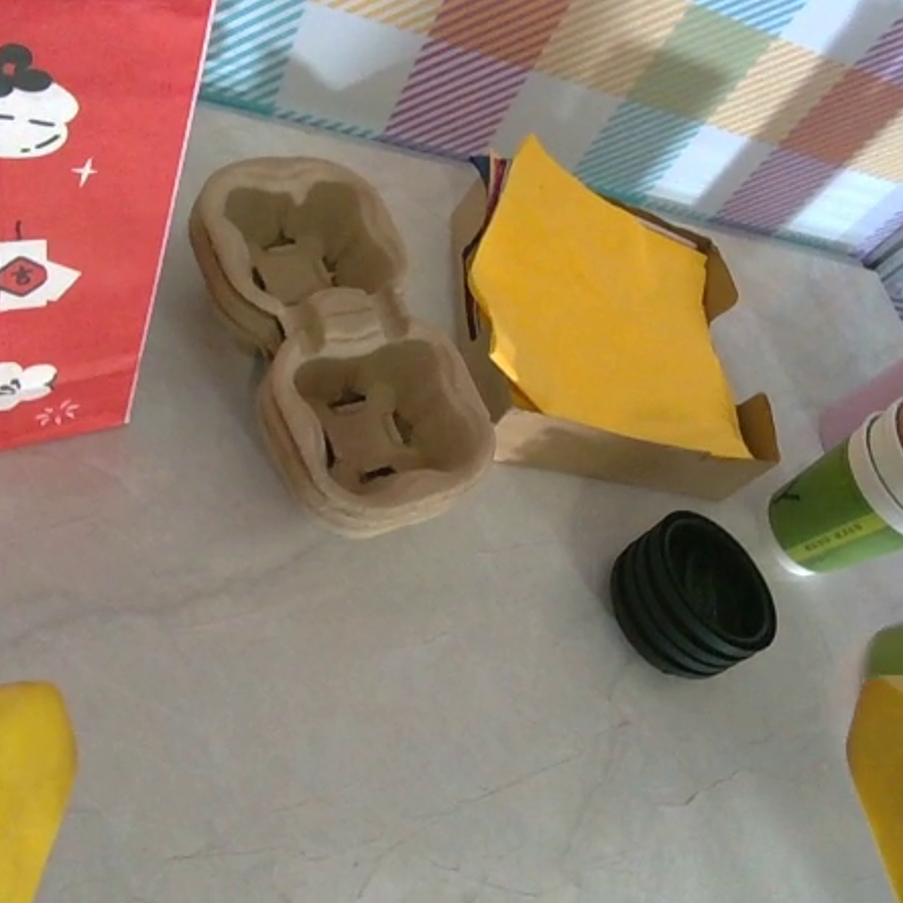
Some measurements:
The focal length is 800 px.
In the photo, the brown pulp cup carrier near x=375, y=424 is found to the left of the gripper.
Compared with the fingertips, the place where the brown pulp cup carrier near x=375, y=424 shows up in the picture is higher.
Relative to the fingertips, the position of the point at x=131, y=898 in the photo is lower.
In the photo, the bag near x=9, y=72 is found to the left of the gripper.
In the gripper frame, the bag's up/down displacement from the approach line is 6.3 centimetres up.
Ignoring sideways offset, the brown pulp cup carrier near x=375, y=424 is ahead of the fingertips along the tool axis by 32.3 centimetres.
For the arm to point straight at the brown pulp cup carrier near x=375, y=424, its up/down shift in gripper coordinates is 12.0 centimetres down.
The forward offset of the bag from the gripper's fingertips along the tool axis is 17.0 centimetres.
